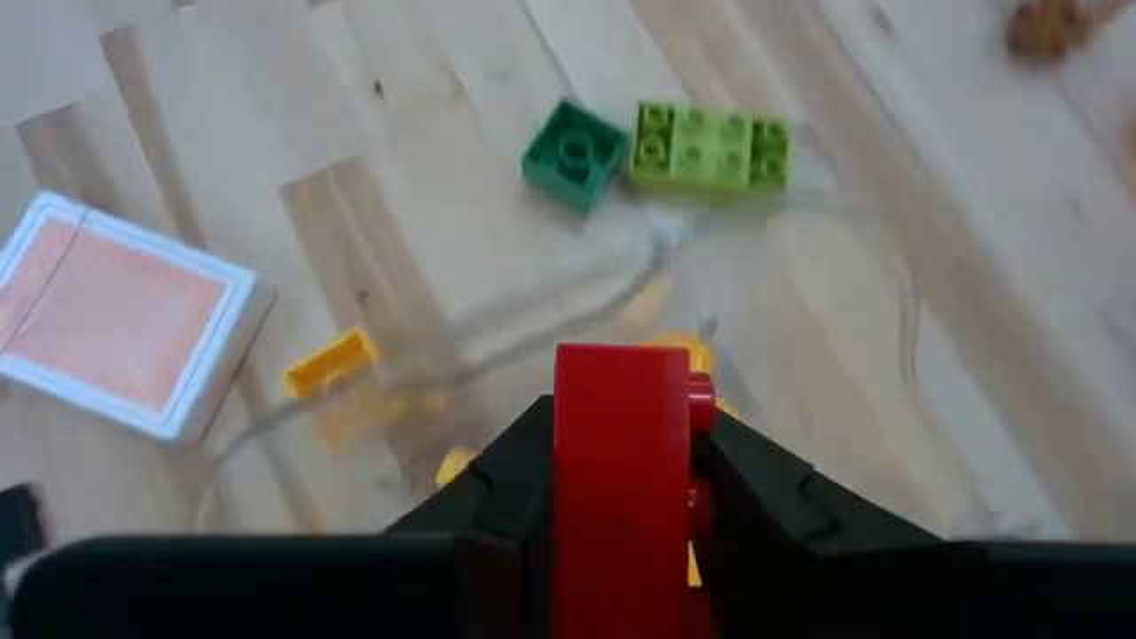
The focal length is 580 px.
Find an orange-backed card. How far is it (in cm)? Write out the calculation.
Location: (123, 315)
Edge pixels: (83, 407), (153, 232)
Apparent size = √((153 − 83)² + (407 − 232)²) = 188 px
Physical size ≈ 6.8 cm
Distance = focal length × physical size / apparent size = 580 × 6.8 / 188 = 21.0 cm
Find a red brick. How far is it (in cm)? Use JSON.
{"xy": [622, 465], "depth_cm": 8.1}
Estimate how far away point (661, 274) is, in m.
0.240
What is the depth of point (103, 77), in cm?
24.9
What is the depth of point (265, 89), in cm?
25.0
